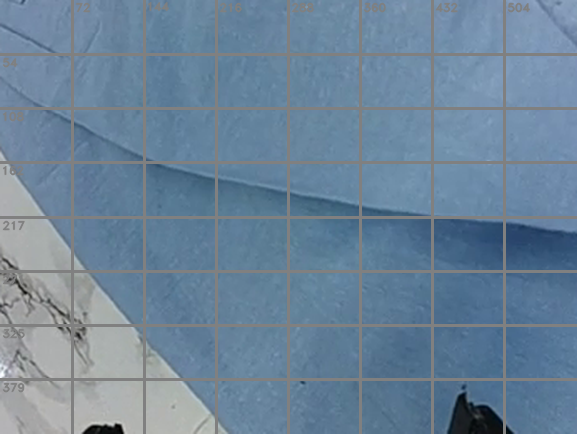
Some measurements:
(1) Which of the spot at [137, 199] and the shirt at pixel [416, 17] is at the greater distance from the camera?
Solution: the spot at [137, 199]
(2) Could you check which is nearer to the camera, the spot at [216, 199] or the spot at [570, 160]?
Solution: the spot at [570, 160]
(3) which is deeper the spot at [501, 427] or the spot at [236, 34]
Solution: the spot at [236, 34]
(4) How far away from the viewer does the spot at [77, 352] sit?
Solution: roughly 238 millimetres
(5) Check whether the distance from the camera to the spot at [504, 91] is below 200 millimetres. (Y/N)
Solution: Y
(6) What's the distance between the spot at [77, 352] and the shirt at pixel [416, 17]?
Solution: roughly 193 millimetres
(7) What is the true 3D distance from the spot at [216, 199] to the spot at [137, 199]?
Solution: roughly 38 millimetres
